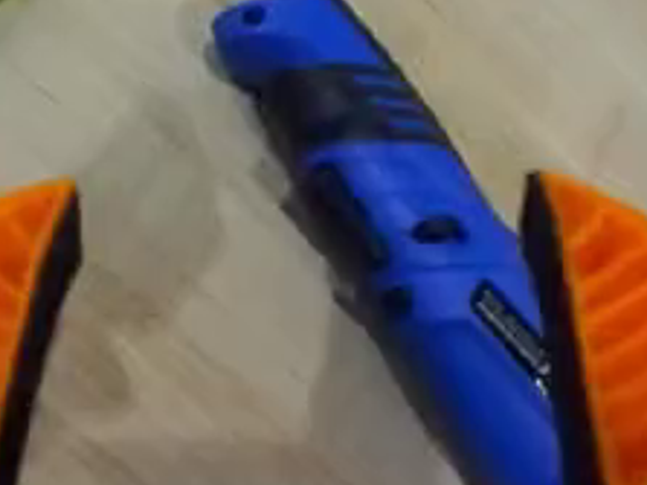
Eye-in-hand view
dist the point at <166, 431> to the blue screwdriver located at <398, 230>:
88 millimetres
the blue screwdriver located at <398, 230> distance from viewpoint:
310 millimetres
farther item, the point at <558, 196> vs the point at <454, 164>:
The point at <454, 164>
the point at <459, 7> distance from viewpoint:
376 millimetres
